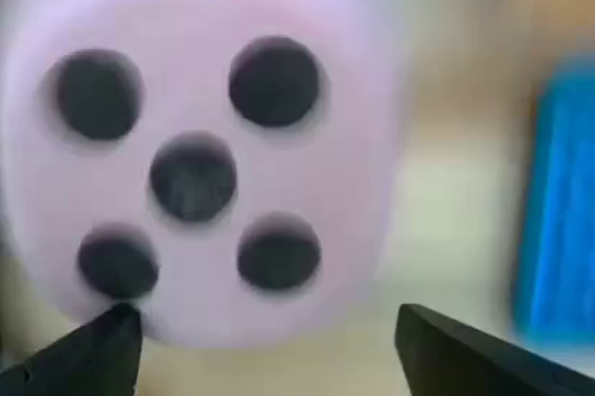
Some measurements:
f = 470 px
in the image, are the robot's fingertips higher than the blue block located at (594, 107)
no
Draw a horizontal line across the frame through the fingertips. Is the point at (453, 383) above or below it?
below
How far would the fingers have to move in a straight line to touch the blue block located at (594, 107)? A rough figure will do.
around 0.14 m
